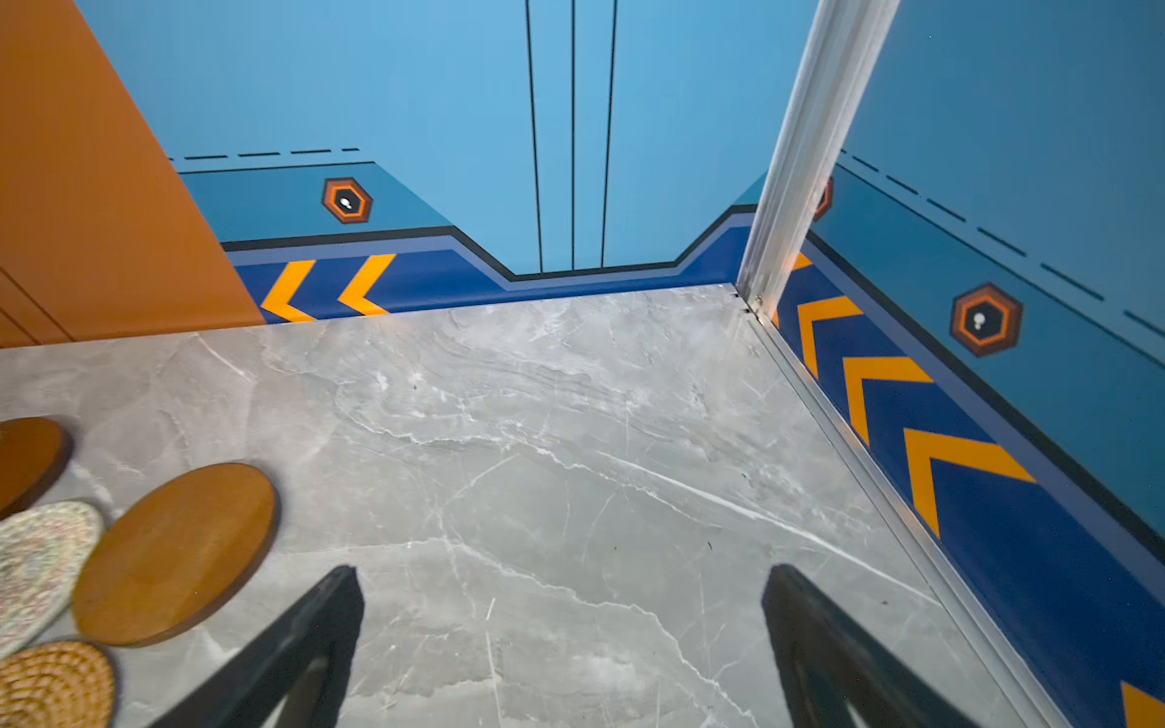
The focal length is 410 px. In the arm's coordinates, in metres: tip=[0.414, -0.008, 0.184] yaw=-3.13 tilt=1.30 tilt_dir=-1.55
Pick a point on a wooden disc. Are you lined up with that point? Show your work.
Wooden disc: pixel (179, 554)
Spot straight below the gripper: (568, 723)
Offset right in the image ≈ -0.253 m
Offset up in the image ≈ 0.079 m
Image right, in the arm's axes = (cos(yaw), sin(yaw)) = (cos(-3.13), sin(-3.13)) = (-1.000, -0.012)
Image up, in the arm's axes = (-sin(yaw), cos(yaw)) = (0.012, -1.000)
Move = offset right * image right + offset up * image up = -0.253 * (-1.000, -0.012) + 0.079 * (0.012, -1.000) = (0.254, -0.076) m
New position = tip + move = (0.414, -0.008) + (0.254, -0.076) = (0.668, -0.084) m
Length of the move = sqrt(0.254^2 + (-0.076)^2) = 0.265 m
Lined up (within 0.02 m)? 0.265 >= 0.02, so no
